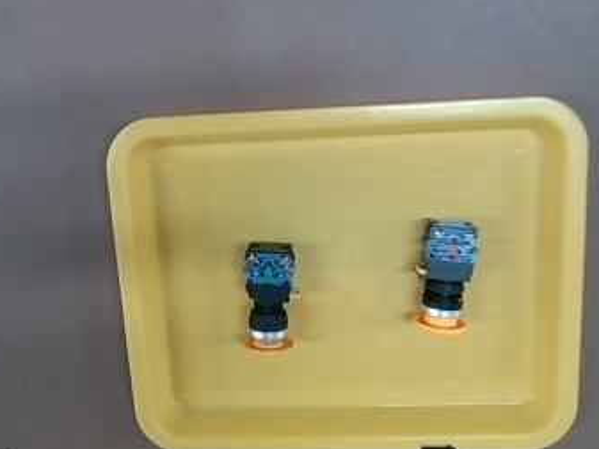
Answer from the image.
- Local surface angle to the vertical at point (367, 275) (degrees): 89
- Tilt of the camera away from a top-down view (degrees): 14
